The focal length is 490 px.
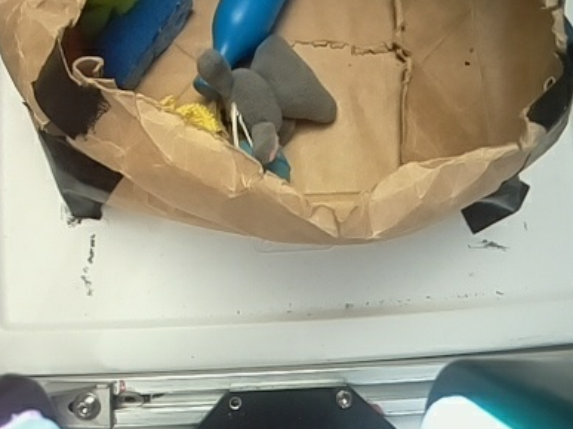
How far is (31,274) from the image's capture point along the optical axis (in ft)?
0.89

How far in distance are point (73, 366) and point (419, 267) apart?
21.0cm

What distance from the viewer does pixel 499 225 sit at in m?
0.30

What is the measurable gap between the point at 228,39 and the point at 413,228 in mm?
154

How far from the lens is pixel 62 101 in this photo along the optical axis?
164 mm

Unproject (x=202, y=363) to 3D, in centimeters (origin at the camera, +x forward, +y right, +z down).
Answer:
(27.4, -4.7, 8.5)

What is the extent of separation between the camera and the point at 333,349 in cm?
28.1

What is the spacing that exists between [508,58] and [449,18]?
0.04 m

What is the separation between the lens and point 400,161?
0.29m

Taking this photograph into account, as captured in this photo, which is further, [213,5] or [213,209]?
[213,5]

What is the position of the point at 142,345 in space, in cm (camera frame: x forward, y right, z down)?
(27.2, -8.2, 7.6)

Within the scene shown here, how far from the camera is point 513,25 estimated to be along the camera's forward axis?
29.8 centimetres

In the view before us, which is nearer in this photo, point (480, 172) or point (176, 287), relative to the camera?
point (480, 172)

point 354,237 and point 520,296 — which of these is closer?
point 354,237

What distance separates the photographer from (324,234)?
0.16m

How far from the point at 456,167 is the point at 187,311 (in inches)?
6.70

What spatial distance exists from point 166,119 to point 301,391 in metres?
0.17

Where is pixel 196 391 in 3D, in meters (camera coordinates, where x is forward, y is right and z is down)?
(0.272, -0.051, 0.101)

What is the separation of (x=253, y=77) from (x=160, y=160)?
0.10m

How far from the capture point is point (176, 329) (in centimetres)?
27.5

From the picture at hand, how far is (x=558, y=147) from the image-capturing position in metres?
0.31
